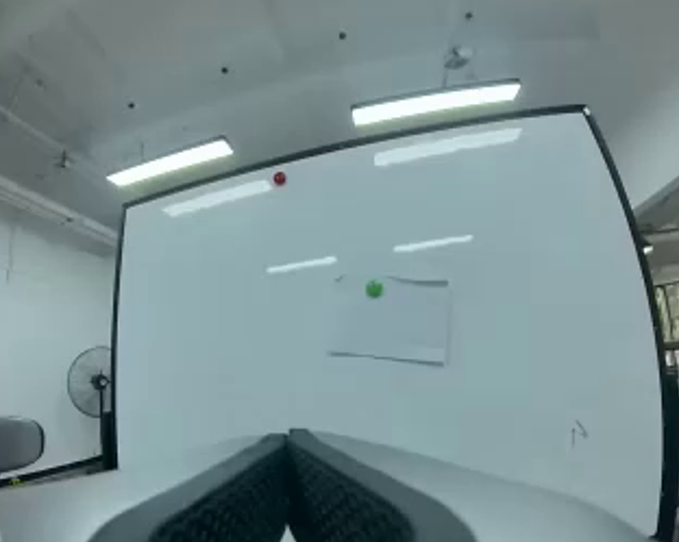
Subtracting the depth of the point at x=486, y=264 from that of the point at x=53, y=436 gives 1.74 m.
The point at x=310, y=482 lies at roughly 0.09 m from the camera.
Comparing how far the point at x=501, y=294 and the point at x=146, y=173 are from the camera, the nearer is the point at x=501, y=294.
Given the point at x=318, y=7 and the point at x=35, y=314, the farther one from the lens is the point at x=35, y=314.
